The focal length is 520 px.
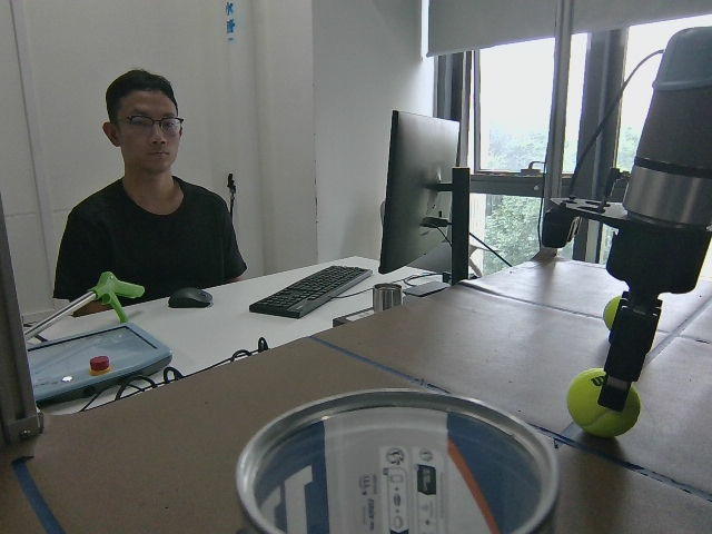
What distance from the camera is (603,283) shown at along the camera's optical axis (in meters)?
1.091

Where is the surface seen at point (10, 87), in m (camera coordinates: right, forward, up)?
(-1.396, 2.076, 0.738)

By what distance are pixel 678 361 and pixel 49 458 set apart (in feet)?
2.494

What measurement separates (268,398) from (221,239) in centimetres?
101.7

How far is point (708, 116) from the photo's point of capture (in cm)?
35.5

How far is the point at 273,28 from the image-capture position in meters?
2.373

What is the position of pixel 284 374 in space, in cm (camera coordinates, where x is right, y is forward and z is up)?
(-9.4, 66.9, -13.5)

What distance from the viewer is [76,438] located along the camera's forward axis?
0.522m

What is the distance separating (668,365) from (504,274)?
1.653ft

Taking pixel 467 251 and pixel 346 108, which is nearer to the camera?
pixel 467 251

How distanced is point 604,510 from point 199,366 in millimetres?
715

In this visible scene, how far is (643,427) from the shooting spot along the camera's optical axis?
53.6 centimetres

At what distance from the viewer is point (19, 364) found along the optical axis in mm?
498

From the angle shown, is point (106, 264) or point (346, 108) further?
point (346, 108)

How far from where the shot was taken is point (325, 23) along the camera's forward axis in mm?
2310

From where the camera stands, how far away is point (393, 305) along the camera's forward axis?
98.5 cm

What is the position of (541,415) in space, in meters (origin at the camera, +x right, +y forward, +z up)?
(0.201, 0.563, -0.158)

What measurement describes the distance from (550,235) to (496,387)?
9.79 inches

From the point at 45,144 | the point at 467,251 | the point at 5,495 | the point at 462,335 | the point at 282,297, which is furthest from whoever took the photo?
the point at 45,144

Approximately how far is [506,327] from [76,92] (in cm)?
220.6

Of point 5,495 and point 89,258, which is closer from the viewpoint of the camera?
point 5,495

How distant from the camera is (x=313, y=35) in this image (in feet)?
7.431

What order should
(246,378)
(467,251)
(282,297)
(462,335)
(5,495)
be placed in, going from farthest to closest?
(282,297), (467,251), (462,335), (246,378), (5,495)
